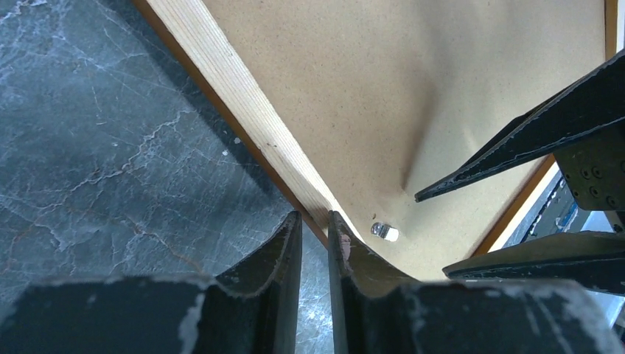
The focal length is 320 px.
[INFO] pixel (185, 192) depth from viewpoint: 5 in
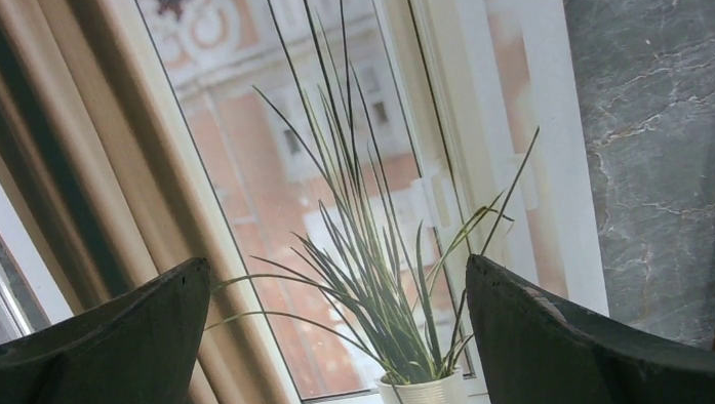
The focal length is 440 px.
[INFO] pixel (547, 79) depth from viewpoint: 7 in
